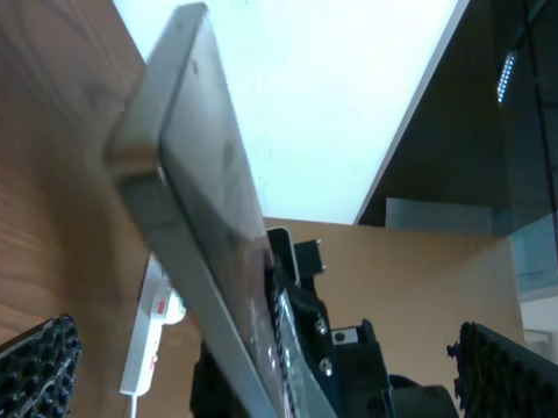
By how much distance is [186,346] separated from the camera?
2.712ft

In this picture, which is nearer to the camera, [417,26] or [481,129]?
[417,26]

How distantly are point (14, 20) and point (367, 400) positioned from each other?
0.350 metres

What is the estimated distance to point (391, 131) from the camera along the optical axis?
1.962 feet

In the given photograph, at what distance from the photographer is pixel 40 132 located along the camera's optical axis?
1.052ft

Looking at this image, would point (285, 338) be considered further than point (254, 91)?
No

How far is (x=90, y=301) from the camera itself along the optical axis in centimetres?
42.9

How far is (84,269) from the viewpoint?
409mm

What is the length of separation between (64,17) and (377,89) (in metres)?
0.365

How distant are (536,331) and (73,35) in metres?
3.060

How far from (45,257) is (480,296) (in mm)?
915

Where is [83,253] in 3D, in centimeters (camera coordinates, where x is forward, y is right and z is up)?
(40.6, -21.2, -4.9)

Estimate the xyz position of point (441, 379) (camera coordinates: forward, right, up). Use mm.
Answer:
(844, 364, -383)

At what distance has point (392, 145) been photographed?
64.8cm

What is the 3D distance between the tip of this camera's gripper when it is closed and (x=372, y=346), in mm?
121

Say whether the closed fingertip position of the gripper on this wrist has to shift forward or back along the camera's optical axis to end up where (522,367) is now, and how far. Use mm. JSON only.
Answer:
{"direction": "back", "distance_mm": 24}

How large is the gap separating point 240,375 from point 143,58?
0.503 m

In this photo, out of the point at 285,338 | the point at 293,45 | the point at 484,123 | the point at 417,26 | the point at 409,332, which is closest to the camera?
the point at 285,338

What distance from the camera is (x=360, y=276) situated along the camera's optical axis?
955mm

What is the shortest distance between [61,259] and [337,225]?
2.461 feet

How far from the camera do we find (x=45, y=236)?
1.118ft

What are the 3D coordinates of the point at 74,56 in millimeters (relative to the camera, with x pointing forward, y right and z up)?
(356, -195, 146)

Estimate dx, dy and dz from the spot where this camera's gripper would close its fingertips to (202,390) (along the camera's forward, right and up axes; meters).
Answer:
(0.106, -0.039, -0.064)

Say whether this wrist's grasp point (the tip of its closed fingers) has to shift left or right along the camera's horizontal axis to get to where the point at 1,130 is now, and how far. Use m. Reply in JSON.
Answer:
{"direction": "left", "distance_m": 0.207}

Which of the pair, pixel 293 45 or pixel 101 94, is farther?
pixel 293 45

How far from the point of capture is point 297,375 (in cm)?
13.9

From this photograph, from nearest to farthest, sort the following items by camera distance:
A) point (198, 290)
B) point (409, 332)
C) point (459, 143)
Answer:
point (198, 290) → point (459, 143) → point (409, 332)
